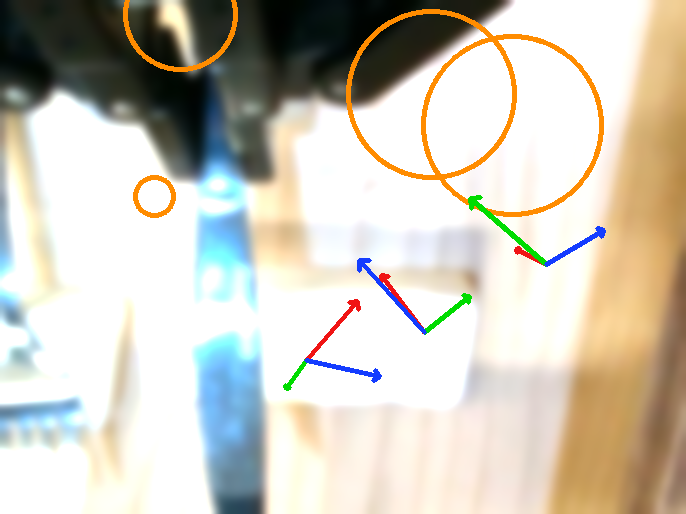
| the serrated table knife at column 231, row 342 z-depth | 17.4 cm |
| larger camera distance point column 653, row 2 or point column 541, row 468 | point column 541, row 468 |
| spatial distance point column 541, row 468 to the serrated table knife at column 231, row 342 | 17.5 cm |
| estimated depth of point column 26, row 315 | 25.3 cm |
